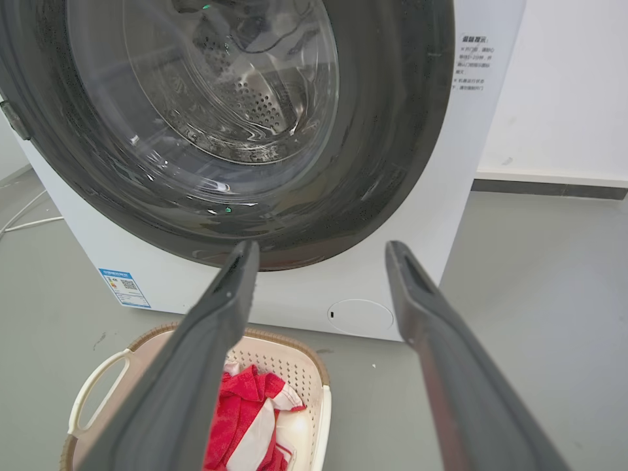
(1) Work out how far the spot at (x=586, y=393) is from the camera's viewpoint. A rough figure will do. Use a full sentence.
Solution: The camera depth at the spot at (x=586, y=393) is 534 mm.
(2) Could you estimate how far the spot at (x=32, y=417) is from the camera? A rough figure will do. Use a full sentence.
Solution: Along the camera's viewing axis, the spot at (x=32, y=417) is 556 mm out.
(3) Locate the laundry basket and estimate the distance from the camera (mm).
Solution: (x=285, y=364), 503 mm
